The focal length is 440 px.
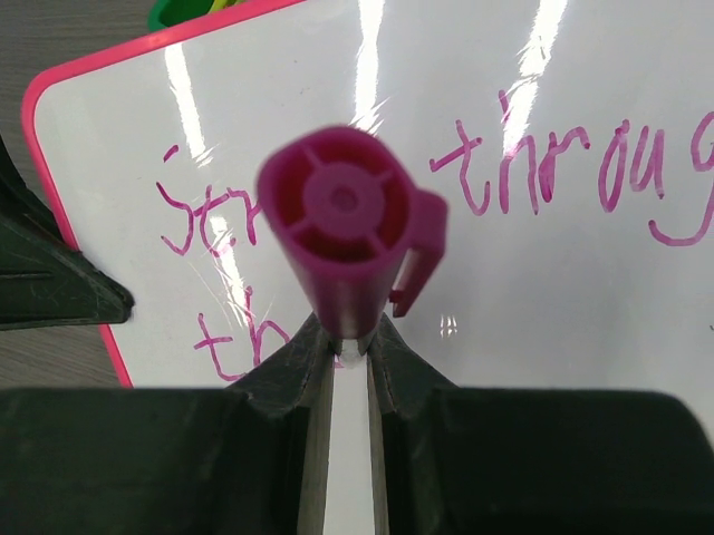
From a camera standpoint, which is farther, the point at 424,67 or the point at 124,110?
the point at 124,110

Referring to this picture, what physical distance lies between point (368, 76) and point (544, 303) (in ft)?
0.347

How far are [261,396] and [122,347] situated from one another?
0.173 meters

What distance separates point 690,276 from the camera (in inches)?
5.91

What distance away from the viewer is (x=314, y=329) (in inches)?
4.75

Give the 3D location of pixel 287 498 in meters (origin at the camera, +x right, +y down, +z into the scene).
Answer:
(-0.010, 0.033, 0.061)

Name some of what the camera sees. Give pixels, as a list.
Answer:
- magenta marker [351,223]

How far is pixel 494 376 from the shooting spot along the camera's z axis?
0.582 ft

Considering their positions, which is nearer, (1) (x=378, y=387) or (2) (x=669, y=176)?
(1) (x=378, y=387)

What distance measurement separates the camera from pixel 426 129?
155 mm

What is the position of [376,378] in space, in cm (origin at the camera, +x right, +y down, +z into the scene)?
(0.4, 2.2, 8.8)

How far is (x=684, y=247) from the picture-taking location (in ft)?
0.485

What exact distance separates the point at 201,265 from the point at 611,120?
0.167 meters

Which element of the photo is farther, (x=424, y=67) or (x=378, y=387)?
(x=424, y=67)

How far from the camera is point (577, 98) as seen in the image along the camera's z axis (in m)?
0.142

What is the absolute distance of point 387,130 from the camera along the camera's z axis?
159 millimetres

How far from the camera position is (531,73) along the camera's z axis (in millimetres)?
143
